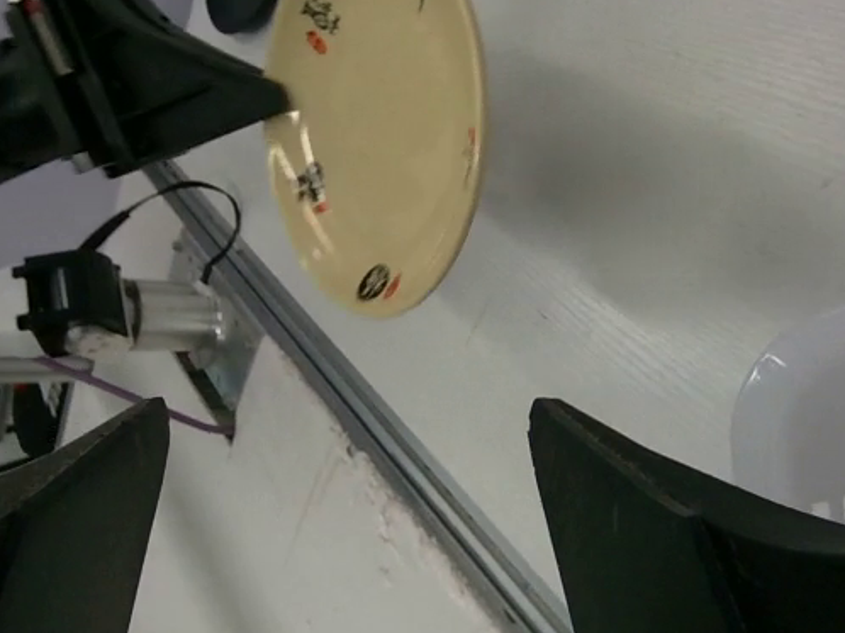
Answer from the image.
> Forward gap along the gripper's axis between gripper tips and the small cream plate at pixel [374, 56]?
a: 4.8 cm
b: 17.2 cm
c: 9.1 cm
d: 2.6 cm
b
> Find the left/right offset of the small cream plate relative to the tips of the gripper.
right 1.1 cm
